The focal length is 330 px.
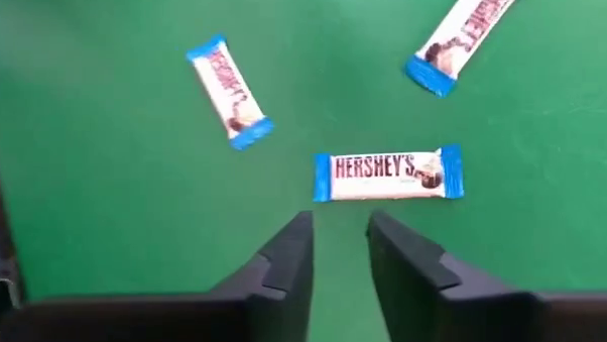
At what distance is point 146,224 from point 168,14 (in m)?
0.179

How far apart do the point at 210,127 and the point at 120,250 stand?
5.00 inches

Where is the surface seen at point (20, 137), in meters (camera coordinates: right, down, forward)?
(-0.269, -0.032, 0.317)

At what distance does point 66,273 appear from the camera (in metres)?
0.287

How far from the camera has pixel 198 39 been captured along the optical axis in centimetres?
27.1

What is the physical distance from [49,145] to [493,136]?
36.9 centimetres

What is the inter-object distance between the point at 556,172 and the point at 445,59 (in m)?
0.098

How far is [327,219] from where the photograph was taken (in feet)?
0.751

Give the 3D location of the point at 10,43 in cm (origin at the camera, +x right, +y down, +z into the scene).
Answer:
(-29.2, -12.7, 33.2)

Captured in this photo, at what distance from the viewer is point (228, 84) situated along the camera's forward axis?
25.5cm

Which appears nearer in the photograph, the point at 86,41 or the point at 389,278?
the point at 389,278

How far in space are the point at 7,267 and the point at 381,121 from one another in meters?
0.353

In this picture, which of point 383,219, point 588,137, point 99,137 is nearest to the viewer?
point 383,219

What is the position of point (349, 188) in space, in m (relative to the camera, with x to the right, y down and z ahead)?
(0.032, 0.012, 0.224)

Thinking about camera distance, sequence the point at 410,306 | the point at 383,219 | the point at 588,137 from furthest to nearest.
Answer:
the point at 588,137 → the point at 383,219 → the point at 410,306

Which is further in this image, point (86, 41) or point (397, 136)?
point (86, 41)

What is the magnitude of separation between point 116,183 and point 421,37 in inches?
10.54

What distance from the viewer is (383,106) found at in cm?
22.5

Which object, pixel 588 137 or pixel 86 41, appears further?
pixel 86 41

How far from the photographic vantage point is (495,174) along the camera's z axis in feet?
0.663

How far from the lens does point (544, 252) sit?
191 mm

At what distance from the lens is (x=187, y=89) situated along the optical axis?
0.885 ft

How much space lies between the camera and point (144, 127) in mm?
278
